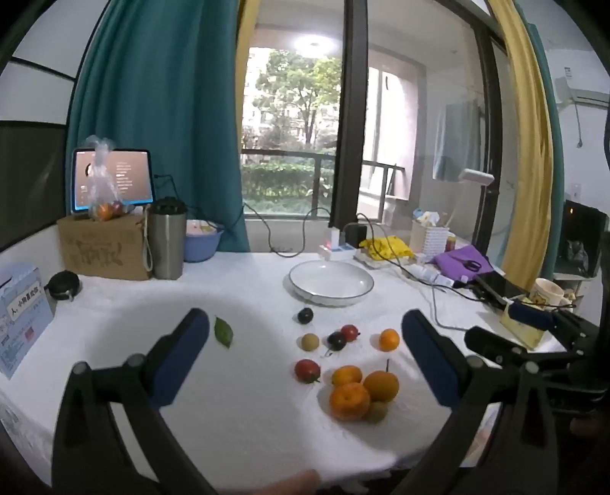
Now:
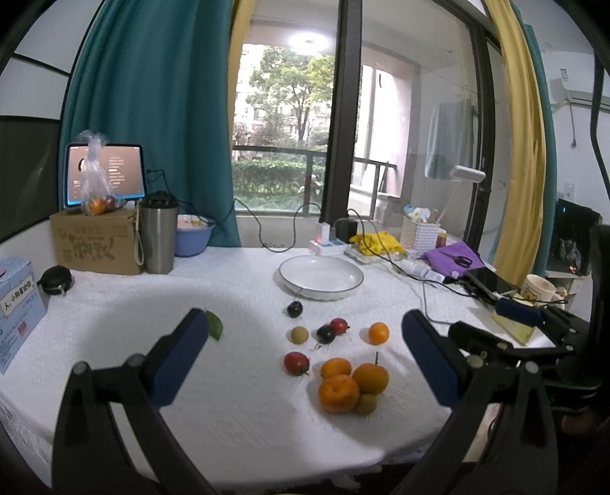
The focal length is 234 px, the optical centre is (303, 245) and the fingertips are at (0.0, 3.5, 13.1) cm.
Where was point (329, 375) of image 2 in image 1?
[341, 383]
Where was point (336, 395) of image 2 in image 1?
[348, 403]
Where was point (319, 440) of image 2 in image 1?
[330, 447]
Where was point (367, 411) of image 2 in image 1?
[378, 418]
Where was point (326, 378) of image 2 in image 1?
[338, 386]
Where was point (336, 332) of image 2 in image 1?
[346, 339]
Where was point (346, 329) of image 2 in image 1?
[357, 335]
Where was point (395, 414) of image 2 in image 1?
[405, 420]
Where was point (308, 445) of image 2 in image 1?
[319, 452]
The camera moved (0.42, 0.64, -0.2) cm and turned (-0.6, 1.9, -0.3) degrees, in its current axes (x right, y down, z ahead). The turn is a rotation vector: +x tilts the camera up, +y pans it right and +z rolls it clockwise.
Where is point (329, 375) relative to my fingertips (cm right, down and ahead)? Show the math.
In image 1: (341, 383)
Lens distortion: too large to triangulate
Depth ≈ 23.7 cm
Right of the camera ≈ 3.1 cm
Down from the camera ≈ 14.9 cm
From the fingertips = (right, down, depth) - fingertips = (3.1, 14.9, 23.7) - (0.0, 3.5, 13.1) = (3.1, 11.4, 10.6) cm
Would closing now pinch that exact spot? no
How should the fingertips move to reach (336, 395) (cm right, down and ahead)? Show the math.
In image 1: (348, 403)
Lens distortion: too large to triangulate
Depth ≈ 19.8 cm
Right of the camera ≈ 3.4 cm
Down from the camera ≈ 15.0 cm
From the fingertips = (right, down, depth) - fingertips = (3.4, 15.0, 19.8) - (0.0, 3.5, 13.1) = (3.4, 11.5, 6.7) cm
Would closing now pinch that exact spot? no
